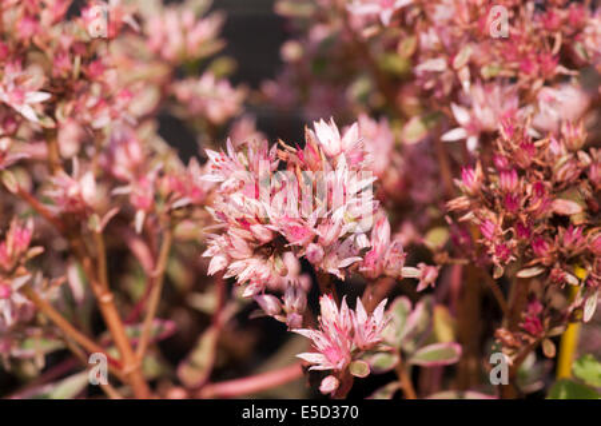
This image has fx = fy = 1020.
### Can you estimate how wide the rosette of leaves located at (414, 339) actually is?
Probably around 1.0 inches.

### Who's farther from the camera here, the green leaf located at (60, 389) or the sedum flower located at (342, 338)?
I'd go with the green leaf.

### Okay, and how long is the sedum flower located at (342, 338)?
0.8 inches, roughly.

